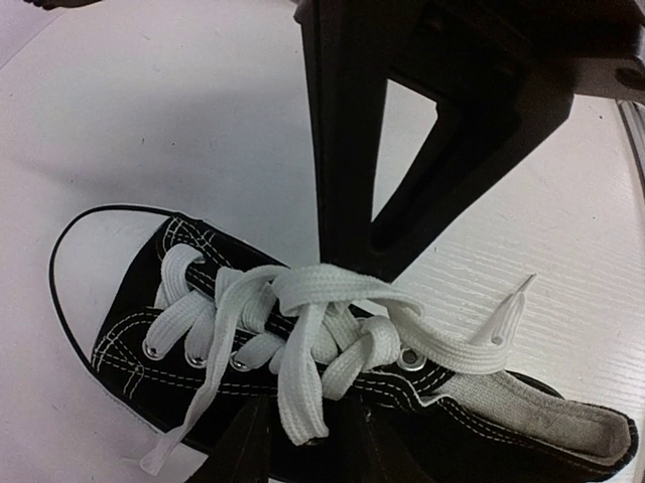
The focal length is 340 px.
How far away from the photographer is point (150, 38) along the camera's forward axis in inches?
10.34

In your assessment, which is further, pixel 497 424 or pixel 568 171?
pixel 568 171

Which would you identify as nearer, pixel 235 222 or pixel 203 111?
pixel 235 222

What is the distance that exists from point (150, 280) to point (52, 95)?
260 mm

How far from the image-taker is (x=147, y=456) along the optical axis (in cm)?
12.2

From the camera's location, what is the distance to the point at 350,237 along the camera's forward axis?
8.4cm

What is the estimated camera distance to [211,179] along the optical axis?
0.19 metres

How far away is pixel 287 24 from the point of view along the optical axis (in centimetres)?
26.3

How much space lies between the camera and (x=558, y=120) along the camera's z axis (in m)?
0.07

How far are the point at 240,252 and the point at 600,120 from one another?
32.7cm

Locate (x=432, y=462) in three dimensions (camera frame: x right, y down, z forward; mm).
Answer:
(40, 77, 94)

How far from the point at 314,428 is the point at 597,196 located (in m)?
0.24

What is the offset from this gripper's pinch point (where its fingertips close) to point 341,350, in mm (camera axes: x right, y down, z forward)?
(8, -19, 1)

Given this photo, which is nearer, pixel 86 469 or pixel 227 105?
pixel 86 469

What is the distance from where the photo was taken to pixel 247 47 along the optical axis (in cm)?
24.8

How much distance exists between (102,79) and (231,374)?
271mm

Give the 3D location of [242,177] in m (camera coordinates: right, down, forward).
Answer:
(-0.040, -0.032, 0.188)

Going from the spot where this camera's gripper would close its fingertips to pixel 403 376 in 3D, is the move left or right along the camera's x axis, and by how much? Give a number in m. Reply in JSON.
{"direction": "right", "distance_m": 0.026}

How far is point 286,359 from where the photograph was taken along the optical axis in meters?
0.09

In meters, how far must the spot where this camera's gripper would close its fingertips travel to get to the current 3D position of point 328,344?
0.02

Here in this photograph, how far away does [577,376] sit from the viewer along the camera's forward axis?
0.14 metres

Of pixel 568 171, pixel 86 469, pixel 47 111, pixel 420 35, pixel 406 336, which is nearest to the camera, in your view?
pixel 420 35

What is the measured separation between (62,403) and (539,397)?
0.694 ft

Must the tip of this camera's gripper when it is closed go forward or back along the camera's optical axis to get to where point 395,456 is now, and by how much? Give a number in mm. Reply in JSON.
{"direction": "back", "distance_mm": 32}

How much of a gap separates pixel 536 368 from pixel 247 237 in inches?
6.47

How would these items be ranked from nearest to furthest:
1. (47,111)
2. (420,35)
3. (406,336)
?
(420,35) → (406,336) → (47,111)

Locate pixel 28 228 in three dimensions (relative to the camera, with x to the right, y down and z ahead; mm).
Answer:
(-189, -4, 173)
